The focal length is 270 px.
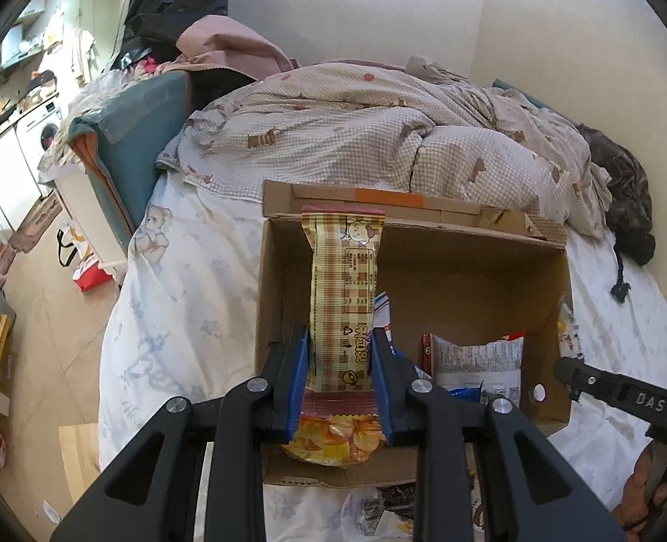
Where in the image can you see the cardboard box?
(428,222)

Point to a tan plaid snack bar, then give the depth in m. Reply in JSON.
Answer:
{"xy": [343, 292], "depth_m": 0.119}

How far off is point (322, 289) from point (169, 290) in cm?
28.5

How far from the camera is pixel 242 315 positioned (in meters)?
0.305

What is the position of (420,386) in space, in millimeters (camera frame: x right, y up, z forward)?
(26, -36, 75)

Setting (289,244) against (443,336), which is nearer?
(289,244)

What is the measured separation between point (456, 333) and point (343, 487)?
7.84 inches

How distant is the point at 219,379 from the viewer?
249 millimetres

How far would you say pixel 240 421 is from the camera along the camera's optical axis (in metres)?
0.061

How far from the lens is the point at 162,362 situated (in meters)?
0.247

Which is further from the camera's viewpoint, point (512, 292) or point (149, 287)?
point (149, 287)

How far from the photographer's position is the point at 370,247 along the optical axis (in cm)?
12.2

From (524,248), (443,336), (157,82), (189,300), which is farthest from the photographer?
(157,82)

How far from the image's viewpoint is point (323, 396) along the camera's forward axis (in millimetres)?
112

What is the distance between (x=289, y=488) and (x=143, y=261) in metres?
0.358

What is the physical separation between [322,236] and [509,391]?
220mm

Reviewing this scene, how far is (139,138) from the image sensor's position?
35.6cm

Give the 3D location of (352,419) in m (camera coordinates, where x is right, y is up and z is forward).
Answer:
(0.011, -0.090, 0.146)

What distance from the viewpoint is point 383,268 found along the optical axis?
0.276m
